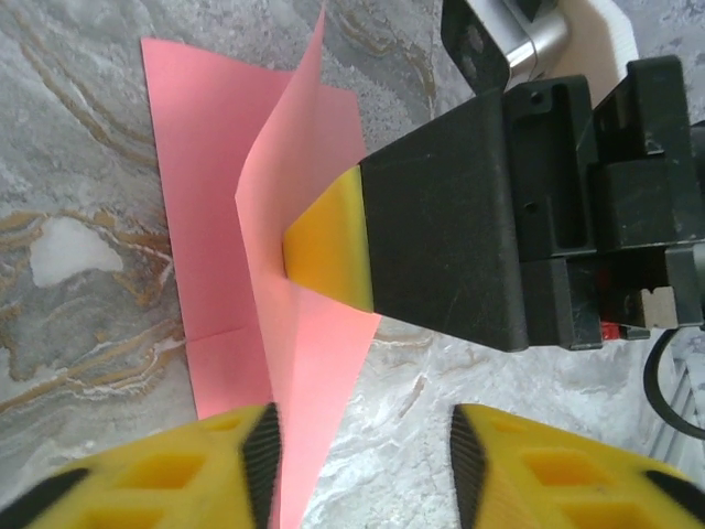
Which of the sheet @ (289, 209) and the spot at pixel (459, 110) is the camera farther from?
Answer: sheet @ (289, 209)
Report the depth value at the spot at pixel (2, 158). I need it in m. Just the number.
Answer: 0.109
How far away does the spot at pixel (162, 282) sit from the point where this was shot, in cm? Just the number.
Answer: 13.2
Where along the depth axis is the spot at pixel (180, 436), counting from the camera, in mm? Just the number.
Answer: 74
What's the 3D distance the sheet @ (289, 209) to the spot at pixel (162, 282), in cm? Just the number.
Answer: 4.9
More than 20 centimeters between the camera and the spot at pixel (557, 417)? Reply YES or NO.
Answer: YES.
